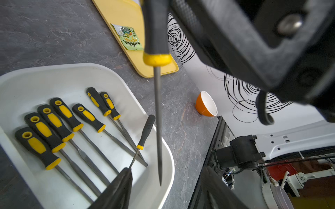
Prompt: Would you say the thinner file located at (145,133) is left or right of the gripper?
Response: left

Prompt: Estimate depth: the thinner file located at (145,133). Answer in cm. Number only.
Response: 20.9

